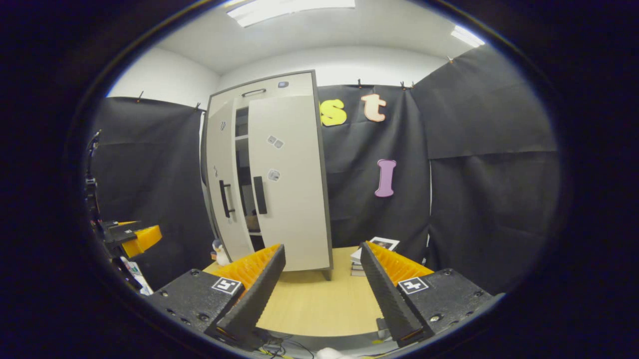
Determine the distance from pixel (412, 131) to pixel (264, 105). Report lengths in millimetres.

1035 millimetres

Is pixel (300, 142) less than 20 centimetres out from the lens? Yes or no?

No

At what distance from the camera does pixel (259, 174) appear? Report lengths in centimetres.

49.3 centimetres

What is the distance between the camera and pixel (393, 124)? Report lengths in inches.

40.0 inches

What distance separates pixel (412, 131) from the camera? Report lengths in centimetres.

98.7 centimetres

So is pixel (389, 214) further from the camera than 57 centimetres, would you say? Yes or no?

Yes

